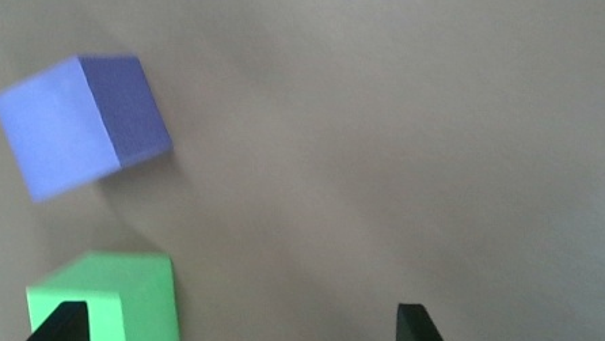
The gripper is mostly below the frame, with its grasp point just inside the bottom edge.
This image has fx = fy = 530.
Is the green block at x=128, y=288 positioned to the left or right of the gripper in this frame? left
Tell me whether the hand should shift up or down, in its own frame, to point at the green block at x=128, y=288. down
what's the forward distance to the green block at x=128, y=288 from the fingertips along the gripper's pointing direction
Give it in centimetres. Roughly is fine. around 12 cm
